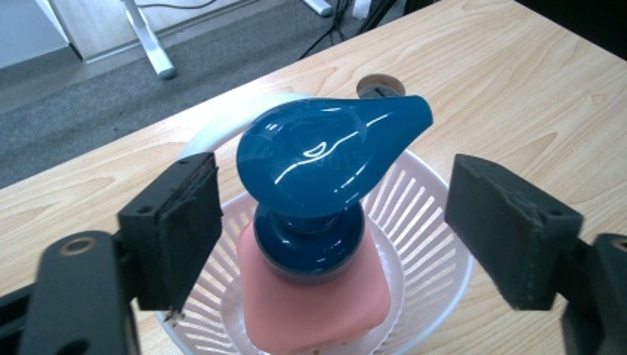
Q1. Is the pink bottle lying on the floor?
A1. No, the pink bottle is in the basket on the table.

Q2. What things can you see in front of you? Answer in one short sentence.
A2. I see a pink bottle with a blue pump top, a white basket, a wooden table, my gripper fingers, and some cables on a grey floor.

Q3. How much distance separates the camera from the surface at (343,64)? Answer in mm.
A3. about 347 mm

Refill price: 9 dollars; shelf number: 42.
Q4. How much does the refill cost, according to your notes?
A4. The refill costs 9 dollars.

Q5. Which is the closer of the two, the surface at (265,173) or the surface at (110,228)?
A5. the surface at (265,173)

Q6. hey which is further back, the surface at (435,301) or the white basket seen at (429,244)
A6. the white basket seen at (429,244)

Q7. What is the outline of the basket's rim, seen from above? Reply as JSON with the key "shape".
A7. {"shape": "round"}

Q8. Find the distance between the surface at (574,36) and the camera. Answer in mm.
A8. about 369 mm

